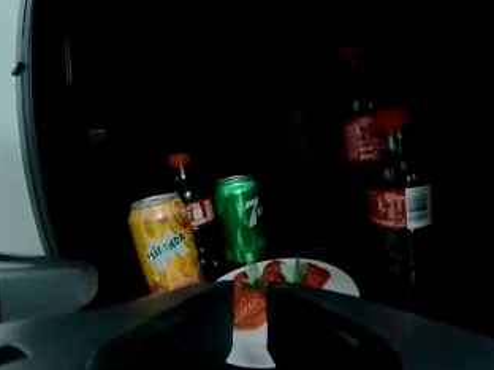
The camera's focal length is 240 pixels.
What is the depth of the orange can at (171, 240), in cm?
24.0
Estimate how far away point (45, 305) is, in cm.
8.6
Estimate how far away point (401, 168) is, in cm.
17.4
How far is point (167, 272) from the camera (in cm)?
22.4
